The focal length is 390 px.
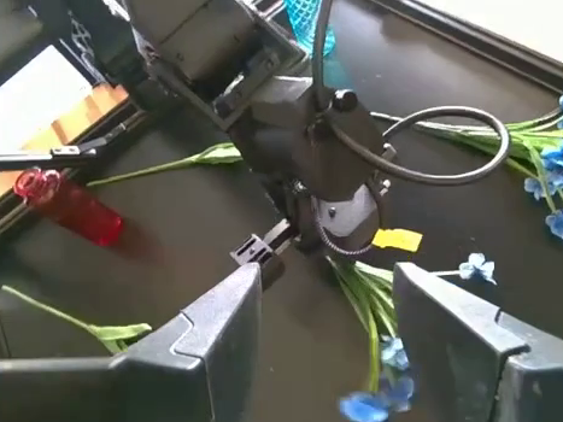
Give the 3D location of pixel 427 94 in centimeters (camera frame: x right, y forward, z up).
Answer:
(19.0, 50.1, 15.1)

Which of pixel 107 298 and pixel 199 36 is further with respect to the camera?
pixel 107 298

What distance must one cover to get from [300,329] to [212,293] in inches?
13.74

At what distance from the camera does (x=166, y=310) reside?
475 millimetres

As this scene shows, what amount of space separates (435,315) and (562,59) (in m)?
0.519

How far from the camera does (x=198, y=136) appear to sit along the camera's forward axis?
0.594 m

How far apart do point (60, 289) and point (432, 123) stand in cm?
53.7

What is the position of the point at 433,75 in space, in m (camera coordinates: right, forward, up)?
(0.203, 0.513, 0.181)

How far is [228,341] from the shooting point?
6.9cm

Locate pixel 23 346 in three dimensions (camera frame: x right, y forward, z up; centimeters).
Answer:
(-33.5, 51.9, -17.7)

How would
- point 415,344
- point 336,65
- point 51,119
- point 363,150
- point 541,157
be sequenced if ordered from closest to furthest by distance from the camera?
point 415,344
point 363,150
point 541,157
point 336,65
point 51,119

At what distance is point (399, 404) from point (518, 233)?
20.8 centimetres

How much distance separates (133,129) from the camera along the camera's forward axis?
630 mm

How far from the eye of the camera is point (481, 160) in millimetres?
436

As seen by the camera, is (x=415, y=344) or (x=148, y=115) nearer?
(x=415, y=344)

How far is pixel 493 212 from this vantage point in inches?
15.96

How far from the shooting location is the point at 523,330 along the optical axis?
66mm

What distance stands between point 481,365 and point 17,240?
70.9cm

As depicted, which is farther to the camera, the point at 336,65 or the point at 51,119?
the point at 51,119

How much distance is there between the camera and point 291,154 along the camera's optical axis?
0.244m

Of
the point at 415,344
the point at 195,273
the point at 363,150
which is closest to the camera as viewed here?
the point at 415,344

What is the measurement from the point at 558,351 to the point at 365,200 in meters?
0.233

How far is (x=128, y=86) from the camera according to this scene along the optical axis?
58.6cm
